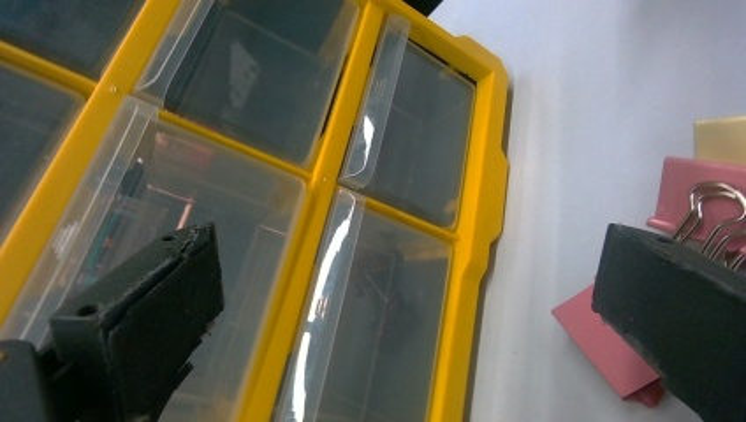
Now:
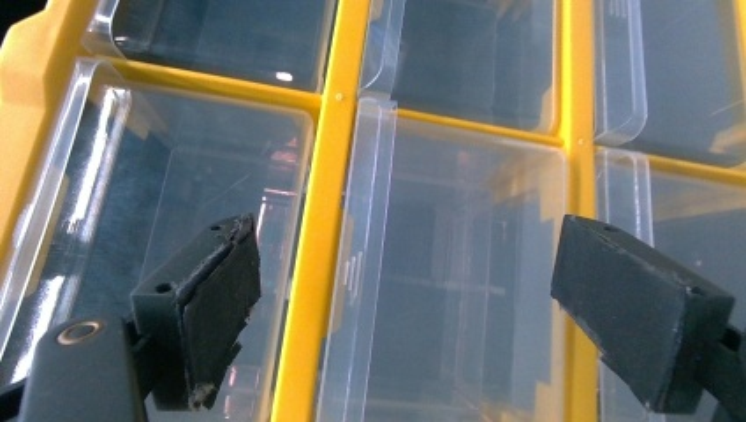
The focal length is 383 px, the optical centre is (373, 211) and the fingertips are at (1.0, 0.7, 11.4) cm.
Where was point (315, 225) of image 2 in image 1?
[46, 195]
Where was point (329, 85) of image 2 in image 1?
[106, 76]
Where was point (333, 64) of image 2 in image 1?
[117, 59]
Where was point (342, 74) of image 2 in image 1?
[122, 70]
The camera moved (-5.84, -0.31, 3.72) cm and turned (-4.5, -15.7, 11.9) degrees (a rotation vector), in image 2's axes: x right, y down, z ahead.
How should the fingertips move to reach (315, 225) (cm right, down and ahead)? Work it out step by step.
In image 1: (46, 195)
Lens distortion: small
Without the rotation = (46, 195) rotated by (4.5, 15.7, -11.9) degrees = (196, 217)
Disparity in x = 196 − 315 = -119 px
Pixels from centre = 196 − 373 = -177 px
Depth = (focal length × move right − pixels from centre × move ahead) / disparity = (383 × (-5.84) − (-177) × 3.72) / (-119) = (-2236.72 − (-658.44)) / (-119) = -1578.28 / (-119) = 13.3 cm
Right of the camera = (x − centre x) × depth / focal length = (315 − 373) × 13.3 / 383 = -2.0 cm
Down from the camera = (y − centre y) × depth / focal length = (225 − 211) × 13.3 / 383 = 0.5 cm
From the fingertips = (right, down, depth) − fingertips = (-2.0, 0.5, 13.3) − (1.0, 0.7, 11.4) = (-3.0, -0.2, 1.9) cm
Between the fingers? no
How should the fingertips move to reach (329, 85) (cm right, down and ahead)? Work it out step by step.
In image 1: (106, 76)
Lens distortion: small
Without the rotation = (106, 76) rotated by (4.5, 15.7, -11.9) degrees = (214, 105)
Disparity in x = 214 − 329 = -115 px
Pixels from centre = 214 − 373 = -159 px
Depth = (focal length × move right − pixels from centre × move ahead) / disparity = (383 × (-5.84) − (-159) × 3.72) / (-115) = (-2236.72 − (-591.48)) / (-115) = -1645.24 / (-115) = 14.3 cm
Right of the camera = (x − centre x) × depth / focal length = (329 − 373) × 14.3 / 383 = -1.6 cm
Down from the camera = (y − centre y) × depth / focal length = (85 − 211) × 14.3 / 383 = -4.7 cm
From the fingertips = (right, down, depth) − fingertips = (-1.6, -4.7, 14.3) − (1.0, 0.7, 11.4) = (-2.6, -5.4, 2.9) cm
Between the fingers? no
